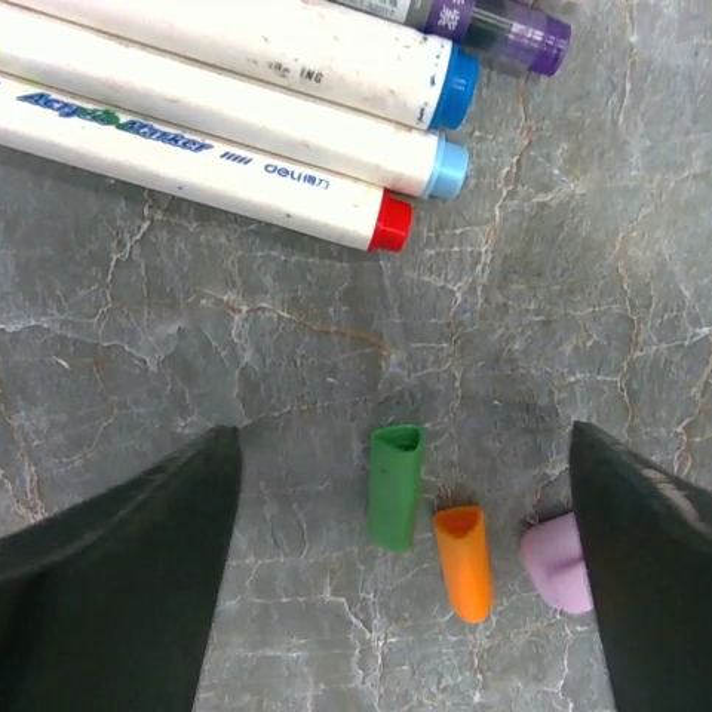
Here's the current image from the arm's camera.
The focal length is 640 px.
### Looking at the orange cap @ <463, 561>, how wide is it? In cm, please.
Best guess: 1.3 centimetres.

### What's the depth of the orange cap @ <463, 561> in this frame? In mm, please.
161 millimetres or so.

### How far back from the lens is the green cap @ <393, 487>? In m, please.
0.153 metres, roughly.

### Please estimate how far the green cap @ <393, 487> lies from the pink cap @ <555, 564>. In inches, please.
roughly 1.7 inches

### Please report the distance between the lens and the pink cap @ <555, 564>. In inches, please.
Roughly 6.1 inches from the viewpoint.

